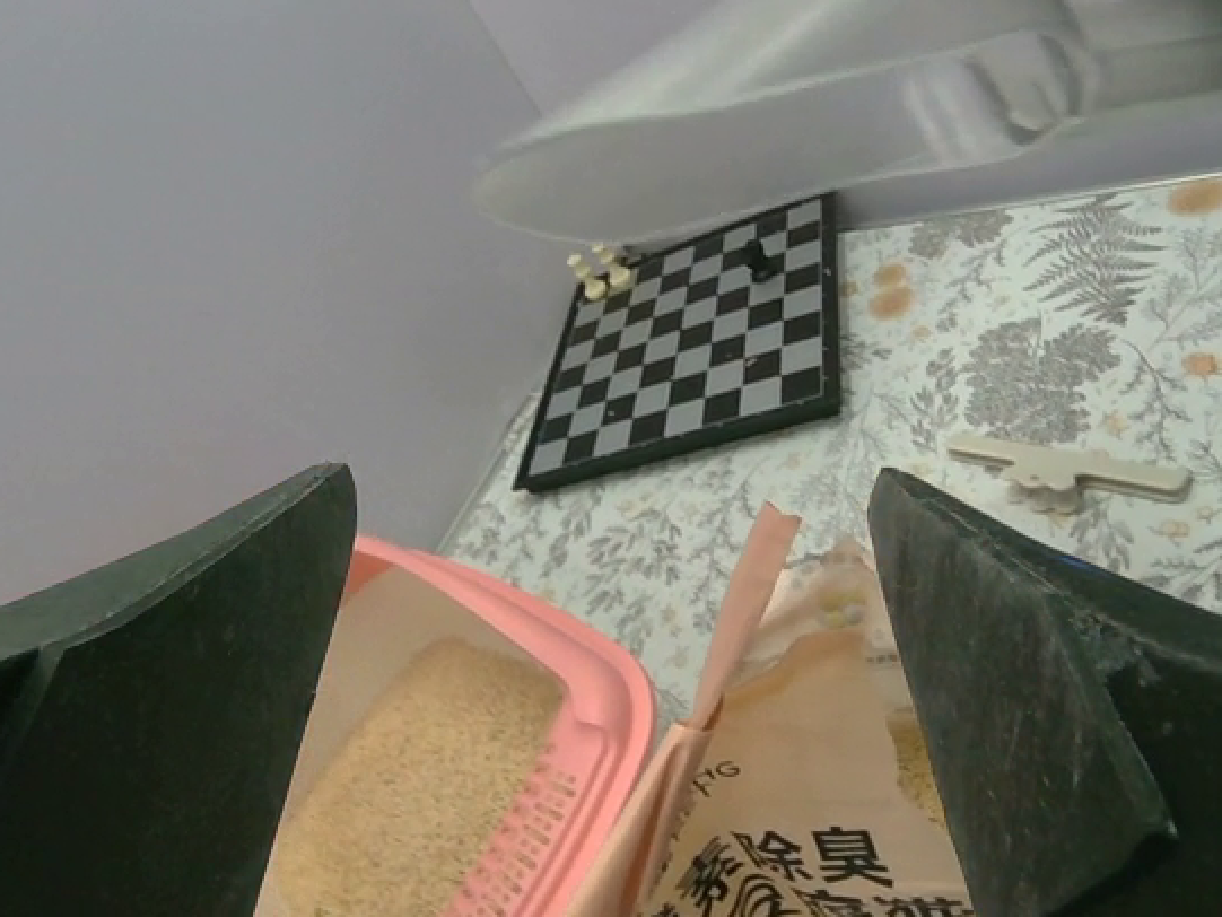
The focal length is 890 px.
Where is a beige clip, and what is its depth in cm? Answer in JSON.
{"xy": [1049, 475], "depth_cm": 55.1}
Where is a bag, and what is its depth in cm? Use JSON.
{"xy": [771, 805], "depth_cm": 28.0}
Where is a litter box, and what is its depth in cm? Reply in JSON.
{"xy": [409, 599], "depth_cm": 72.4}
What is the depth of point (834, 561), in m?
0.364
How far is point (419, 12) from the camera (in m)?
0.882
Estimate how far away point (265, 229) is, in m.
0.757
